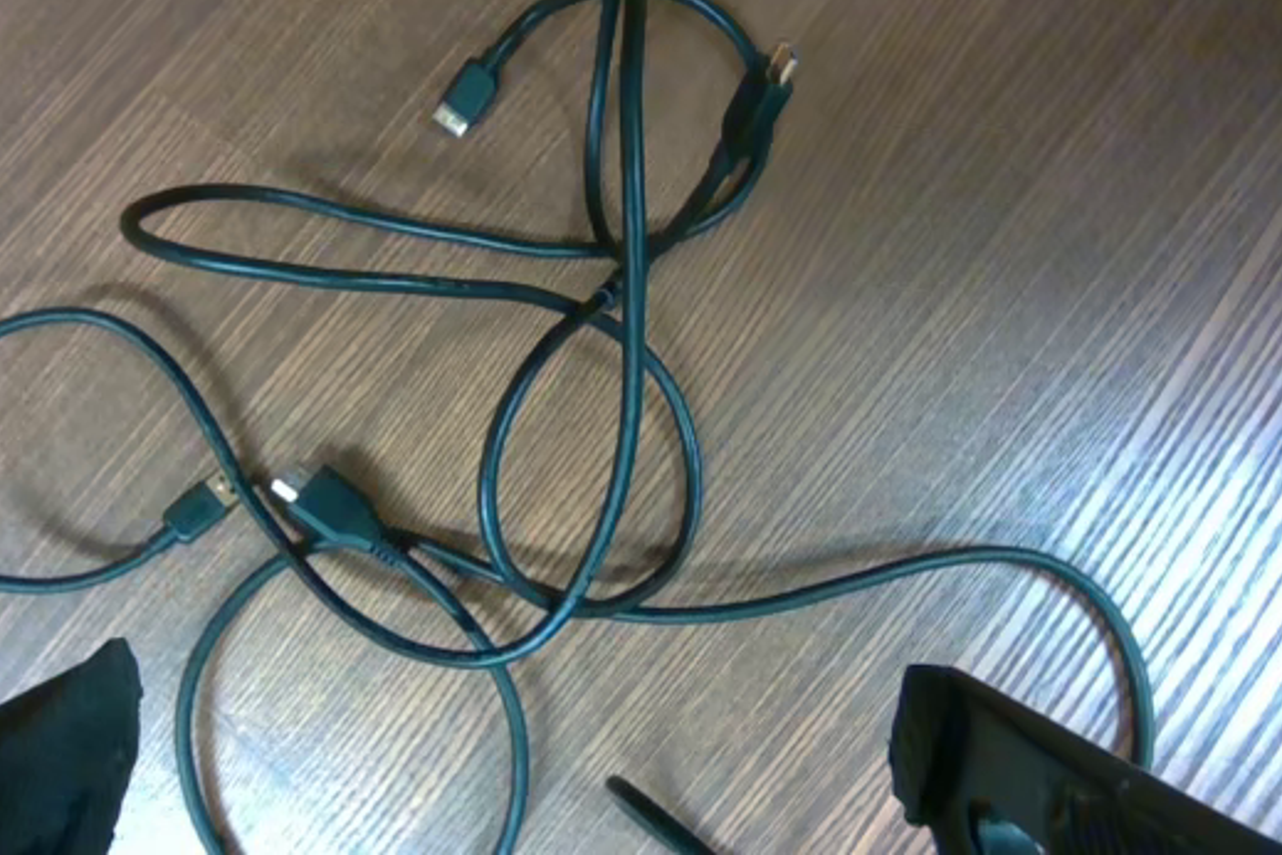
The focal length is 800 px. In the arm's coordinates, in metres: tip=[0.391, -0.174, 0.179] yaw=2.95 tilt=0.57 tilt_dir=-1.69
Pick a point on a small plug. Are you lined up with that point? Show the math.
Small plug: at (473, 90)
Going straight down, the gripper lands at: (554, 585)
Offset right in the image ≈ -0.031 m
Offset up in the image ≈ 0.182 m
Image right, in the arm's axes = (cos(yaw), sin(yaw)) = (cos(2.95), sin(2.95)) = (-0.982, 0.190)
Image up, in the arm's axes = (-sin(yaw), cos(yaw)) = (-0.190, -0.982)
Move = offset right × image right + offset up × image up = -0.031 × (-0.982, 0.190) + 0.182 × (-0.190, -0.982) = (-0.004, -0.185) m
New position = tip + move = (0.391, -0.174) + (-0.004, -0.185) = (0.387, -0.359) m
Distance to move = √((-0.004)² + (-0.185)²) = 0.185 m
Lined up (within 0.02 m)? 0.185 ≥ 0.02, so no
